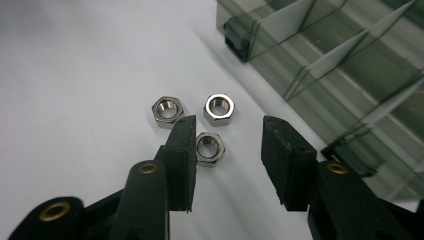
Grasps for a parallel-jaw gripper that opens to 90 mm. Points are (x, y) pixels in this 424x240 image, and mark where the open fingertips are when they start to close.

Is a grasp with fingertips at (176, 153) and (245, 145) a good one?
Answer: Yes

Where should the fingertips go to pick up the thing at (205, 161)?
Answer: [[183, 153], [239, 147]]

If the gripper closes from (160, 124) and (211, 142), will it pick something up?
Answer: No

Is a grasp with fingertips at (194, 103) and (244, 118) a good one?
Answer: Yes

